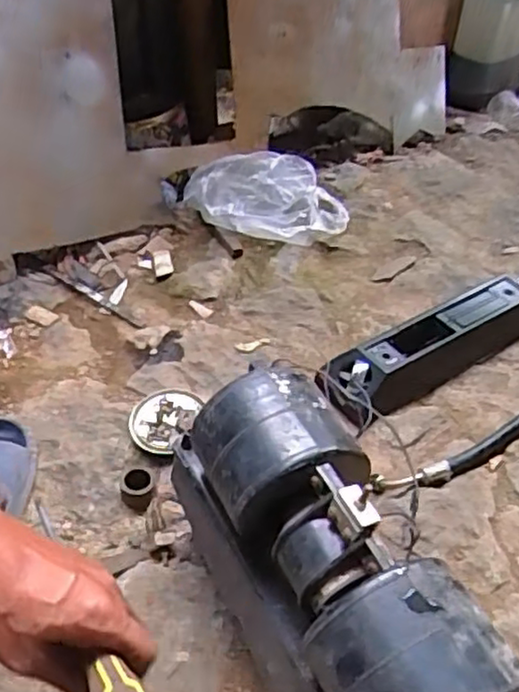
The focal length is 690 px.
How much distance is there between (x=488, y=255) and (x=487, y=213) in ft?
0.40

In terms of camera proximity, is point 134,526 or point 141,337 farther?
point 141,337

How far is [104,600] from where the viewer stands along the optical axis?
0.39 metres

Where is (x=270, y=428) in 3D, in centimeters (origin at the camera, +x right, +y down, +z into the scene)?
(0.9, 6.8, 56.3)

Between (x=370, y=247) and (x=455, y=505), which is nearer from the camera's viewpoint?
(x=455, y=505)

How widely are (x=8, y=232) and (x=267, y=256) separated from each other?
428 millimetres

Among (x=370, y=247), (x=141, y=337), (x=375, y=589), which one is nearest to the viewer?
(x=375, y=589)

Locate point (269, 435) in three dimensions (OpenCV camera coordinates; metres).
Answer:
(0.008, 0.073, 0.560)

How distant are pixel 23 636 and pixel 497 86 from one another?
5.292 ft

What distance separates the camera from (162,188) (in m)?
1.25

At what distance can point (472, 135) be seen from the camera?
1503 millimetres

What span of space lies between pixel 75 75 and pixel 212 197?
0.30 meters

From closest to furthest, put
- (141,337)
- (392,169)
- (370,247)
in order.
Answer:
1. (141,337)
2. (370,247)
3. (392,169)

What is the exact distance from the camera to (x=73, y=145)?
1.10 m

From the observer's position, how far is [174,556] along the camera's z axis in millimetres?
794

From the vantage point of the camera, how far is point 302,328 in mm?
1075

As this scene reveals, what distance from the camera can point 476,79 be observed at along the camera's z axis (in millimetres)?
1618

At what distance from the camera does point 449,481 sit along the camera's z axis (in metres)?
0.86

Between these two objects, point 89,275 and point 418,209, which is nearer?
point 89,275

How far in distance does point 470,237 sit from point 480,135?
370 mm

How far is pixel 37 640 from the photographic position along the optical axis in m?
0.37

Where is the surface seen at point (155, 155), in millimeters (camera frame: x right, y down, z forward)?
(-182, -332, 1221)

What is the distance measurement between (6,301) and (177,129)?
0.46m
